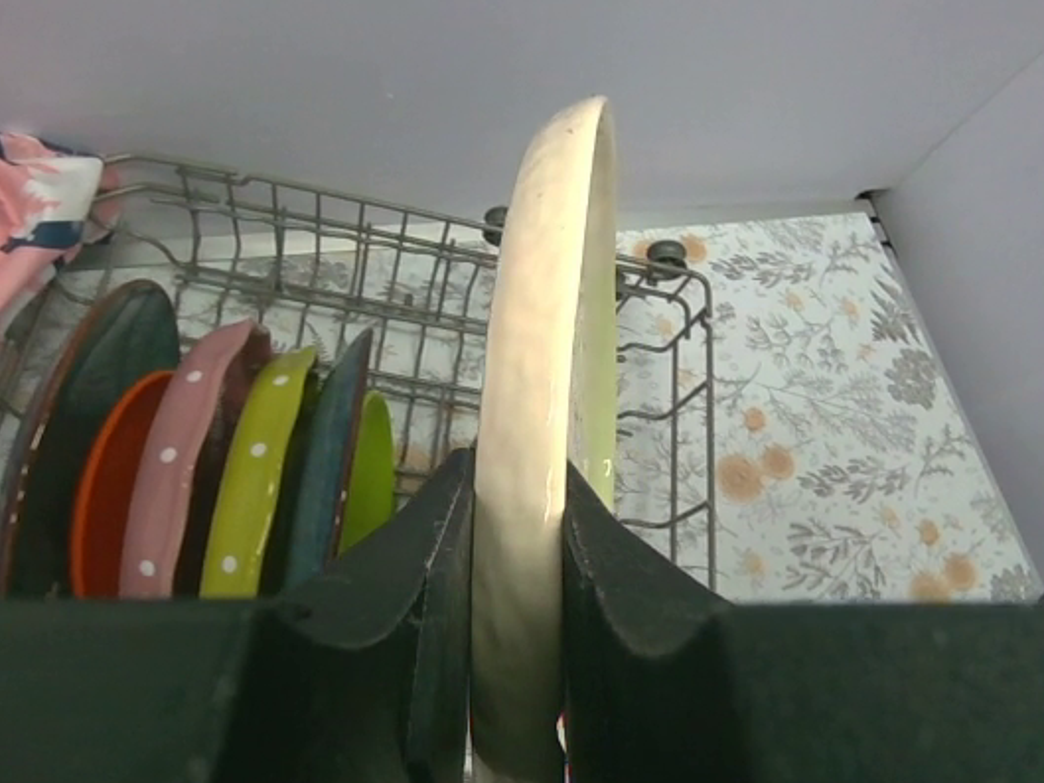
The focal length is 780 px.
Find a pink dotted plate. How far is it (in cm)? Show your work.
Location: (188, 440)
Opposite edges: (147, 445), (220, 469)
Size in pixels = √((220 - 147)² + (469 - 445)²) = 77 px
True size ≈ 3.1 cm
Depth = focal length × true size / size in pixels = 780 × 3.1 / 77 = 31.4 cm
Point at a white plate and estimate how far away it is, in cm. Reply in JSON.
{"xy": [547, 401], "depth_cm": 11.3}
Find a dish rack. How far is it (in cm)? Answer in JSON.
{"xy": [320, 263], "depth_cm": 58.9}
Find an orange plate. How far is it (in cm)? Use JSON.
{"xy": [109, 474], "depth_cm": 36.3}
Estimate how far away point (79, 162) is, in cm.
45.9
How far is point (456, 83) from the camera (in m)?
0.50
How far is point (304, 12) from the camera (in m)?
0.42
